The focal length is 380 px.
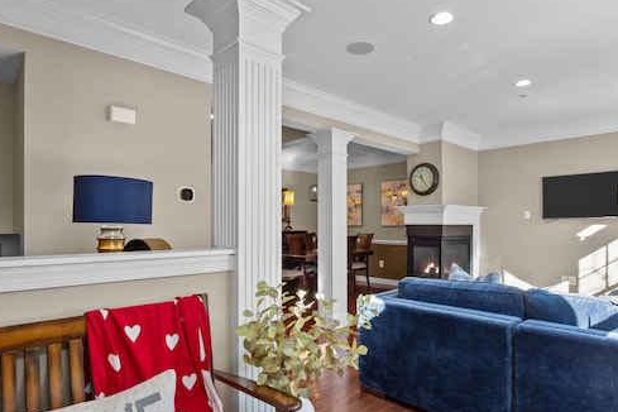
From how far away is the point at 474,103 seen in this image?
439cm

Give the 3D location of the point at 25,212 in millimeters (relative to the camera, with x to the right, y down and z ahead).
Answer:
(-1743, 49, 2440)

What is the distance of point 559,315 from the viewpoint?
2.00 meters

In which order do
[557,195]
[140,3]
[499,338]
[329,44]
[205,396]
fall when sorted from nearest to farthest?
[205,396], [499,338], [140,3], [329,44], [557,195]

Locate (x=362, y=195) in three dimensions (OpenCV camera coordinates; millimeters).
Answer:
(1120, -212, 7910)

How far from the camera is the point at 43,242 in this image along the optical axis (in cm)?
249

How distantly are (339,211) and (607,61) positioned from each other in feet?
9.51

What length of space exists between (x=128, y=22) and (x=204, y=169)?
3.73 feet

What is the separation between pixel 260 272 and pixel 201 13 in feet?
4.35

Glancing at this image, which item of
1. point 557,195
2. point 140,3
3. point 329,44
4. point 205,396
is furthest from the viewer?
point 557,195

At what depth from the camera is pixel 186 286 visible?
65.2 inches

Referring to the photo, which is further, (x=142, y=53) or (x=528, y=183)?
(x=528, y=183)

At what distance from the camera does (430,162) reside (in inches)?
213

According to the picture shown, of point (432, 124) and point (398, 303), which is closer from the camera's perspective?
point (398, 303)

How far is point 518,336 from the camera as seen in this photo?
6.57 feet

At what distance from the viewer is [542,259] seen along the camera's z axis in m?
5.29

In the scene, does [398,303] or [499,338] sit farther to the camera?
[398,303]

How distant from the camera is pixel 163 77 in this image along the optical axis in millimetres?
3032

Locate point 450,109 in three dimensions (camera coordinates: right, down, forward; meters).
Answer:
(1.74, -1.18, 4.65)

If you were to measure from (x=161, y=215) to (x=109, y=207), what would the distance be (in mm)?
1164

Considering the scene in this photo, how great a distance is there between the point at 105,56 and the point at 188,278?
77.3 inches

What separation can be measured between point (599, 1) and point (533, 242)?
3807mm

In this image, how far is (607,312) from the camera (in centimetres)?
188
